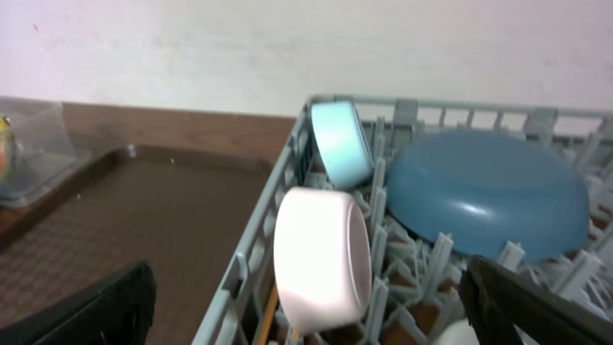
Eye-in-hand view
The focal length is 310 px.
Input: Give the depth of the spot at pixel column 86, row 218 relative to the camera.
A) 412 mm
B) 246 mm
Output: A
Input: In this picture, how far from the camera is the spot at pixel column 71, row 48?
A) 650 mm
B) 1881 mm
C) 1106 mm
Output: A
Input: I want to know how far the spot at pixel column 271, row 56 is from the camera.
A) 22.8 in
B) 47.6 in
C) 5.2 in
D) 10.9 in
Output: A
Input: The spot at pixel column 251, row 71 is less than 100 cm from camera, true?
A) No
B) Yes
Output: B
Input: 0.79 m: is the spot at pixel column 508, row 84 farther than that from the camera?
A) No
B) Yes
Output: A
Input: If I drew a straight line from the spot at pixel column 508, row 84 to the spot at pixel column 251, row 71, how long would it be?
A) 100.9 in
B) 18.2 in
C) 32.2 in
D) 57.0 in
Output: B
